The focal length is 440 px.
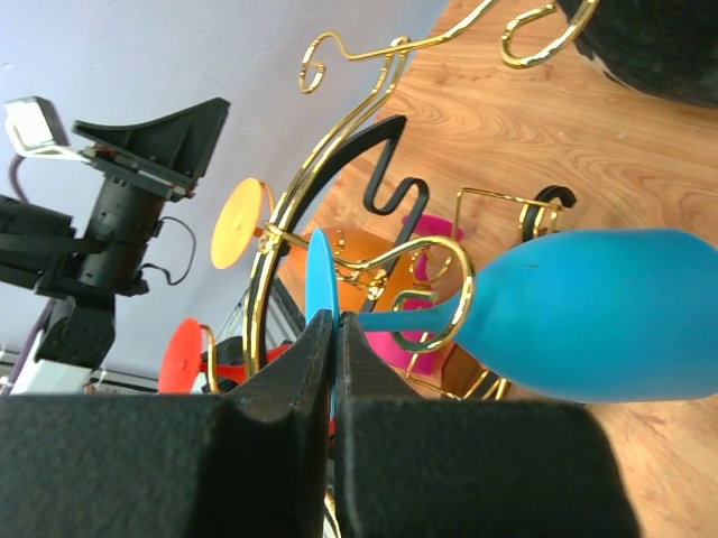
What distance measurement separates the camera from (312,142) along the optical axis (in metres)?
0.799

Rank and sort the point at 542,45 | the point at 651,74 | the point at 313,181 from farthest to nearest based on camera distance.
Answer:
1. the point at 542,45
2. the point at 651,74
3. the point at 313,181

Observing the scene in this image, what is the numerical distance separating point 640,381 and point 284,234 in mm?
178

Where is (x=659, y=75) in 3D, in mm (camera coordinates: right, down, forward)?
(216, -135, 306)

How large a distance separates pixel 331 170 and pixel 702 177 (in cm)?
32.4

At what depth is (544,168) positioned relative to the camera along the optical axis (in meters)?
0.476

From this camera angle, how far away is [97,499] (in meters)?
0.030

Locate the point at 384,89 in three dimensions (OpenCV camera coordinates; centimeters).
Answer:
(5.3, -32.9, 80.7)

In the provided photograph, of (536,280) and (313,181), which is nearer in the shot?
(536,280)

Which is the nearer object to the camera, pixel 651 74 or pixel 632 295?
pixel 632 295

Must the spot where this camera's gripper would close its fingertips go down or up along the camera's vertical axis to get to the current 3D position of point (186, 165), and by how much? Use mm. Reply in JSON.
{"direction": "up", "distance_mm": 108}

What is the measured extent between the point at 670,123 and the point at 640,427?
272 millimetres

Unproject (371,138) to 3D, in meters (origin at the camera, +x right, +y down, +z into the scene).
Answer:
(0.010, -0.076, 0.261)

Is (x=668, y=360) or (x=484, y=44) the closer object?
(x=668, y=360)

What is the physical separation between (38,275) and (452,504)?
455 mm

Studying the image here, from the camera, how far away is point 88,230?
398 millimetres

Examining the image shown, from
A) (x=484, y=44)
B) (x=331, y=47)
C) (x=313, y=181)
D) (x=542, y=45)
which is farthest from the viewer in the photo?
(x=331, y=47)

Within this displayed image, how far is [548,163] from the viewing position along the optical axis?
475mm

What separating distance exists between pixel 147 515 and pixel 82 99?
743 millimetres

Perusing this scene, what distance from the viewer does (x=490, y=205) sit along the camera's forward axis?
51.2 centimetres

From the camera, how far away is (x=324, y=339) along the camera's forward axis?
11.6 centimetres

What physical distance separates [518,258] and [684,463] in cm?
25.0

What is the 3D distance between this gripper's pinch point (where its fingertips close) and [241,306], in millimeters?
753

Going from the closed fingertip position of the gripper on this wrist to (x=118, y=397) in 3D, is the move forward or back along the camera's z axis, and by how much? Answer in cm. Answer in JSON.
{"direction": "back", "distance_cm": 11.4}

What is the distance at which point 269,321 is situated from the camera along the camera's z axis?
78.1 centimetres

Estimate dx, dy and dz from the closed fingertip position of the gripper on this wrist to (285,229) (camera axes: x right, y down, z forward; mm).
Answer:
(-32, -40, 93)

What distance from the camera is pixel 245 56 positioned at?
0.685 meters
